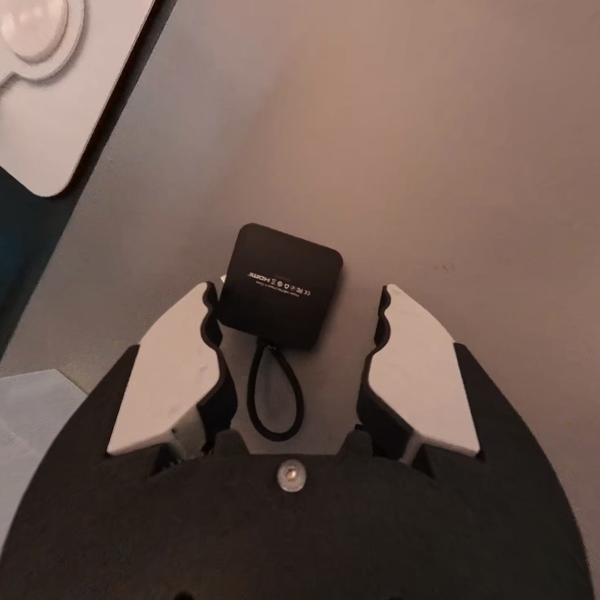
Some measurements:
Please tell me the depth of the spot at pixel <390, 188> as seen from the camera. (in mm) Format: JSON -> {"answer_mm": 145}
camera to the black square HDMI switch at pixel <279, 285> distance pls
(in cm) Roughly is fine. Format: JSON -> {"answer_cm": 14}
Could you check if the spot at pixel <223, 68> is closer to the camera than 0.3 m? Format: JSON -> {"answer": true}
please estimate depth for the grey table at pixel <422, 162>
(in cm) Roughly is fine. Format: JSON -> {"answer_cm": 14}
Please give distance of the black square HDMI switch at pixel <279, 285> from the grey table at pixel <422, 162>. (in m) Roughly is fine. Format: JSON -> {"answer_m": 0.11}
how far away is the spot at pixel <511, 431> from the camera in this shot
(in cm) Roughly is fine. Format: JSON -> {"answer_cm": 6}
